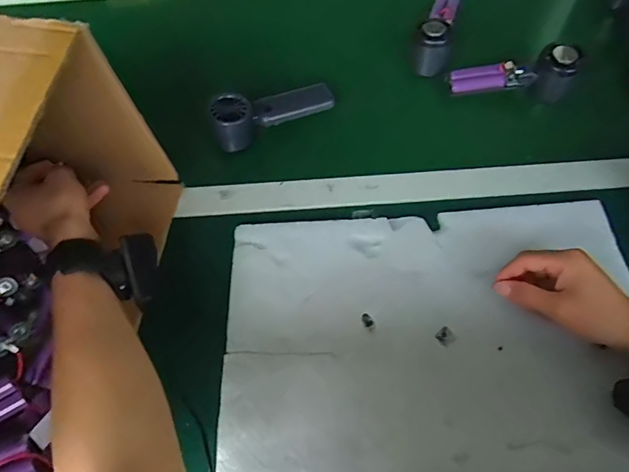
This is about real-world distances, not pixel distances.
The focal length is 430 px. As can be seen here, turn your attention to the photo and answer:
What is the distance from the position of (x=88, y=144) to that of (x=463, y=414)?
1.499ft

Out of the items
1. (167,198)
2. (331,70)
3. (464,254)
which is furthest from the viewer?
(331,70)

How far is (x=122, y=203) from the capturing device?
529 millimetres

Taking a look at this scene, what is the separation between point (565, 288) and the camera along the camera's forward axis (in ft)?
1.197

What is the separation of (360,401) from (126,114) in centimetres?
34.5

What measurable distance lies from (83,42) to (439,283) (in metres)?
0.377

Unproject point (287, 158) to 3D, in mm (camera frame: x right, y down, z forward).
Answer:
(-80, -230, 1290)

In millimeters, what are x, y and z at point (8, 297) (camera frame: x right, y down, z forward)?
(-278, 56, 406)

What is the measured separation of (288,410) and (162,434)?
116 mm

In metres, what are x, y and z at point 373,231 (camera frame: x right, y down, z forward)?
(0.064, -0.005, 0.466)

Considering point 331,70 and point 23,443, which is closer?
point 23,443

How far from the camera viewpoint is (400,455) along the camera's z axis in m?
0.364

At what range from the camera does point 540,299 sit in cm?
37.7

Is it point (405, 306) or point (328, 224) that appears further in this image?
point (328, 224)

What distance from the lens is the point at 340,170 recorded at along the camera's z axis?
4.230 feet

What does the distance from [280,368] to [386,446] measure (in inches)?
4.53

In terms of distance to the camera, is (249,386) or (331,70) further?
(331,70)

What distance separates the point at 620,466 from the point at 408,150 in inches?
34.25

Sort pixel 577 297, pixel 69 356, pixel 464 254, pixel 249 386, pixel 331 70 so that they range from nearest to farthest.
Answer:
pixel 69 356 → pixel 577 297 → pixel 249 386 → pixel 464 254 → pixel 331 70

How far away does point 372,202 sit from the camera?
49.8cm

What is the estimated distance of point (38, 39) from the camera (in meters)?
0.331

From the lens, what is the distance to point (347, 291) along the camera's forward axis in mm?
442

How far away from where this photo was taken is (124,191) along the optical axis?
529mm
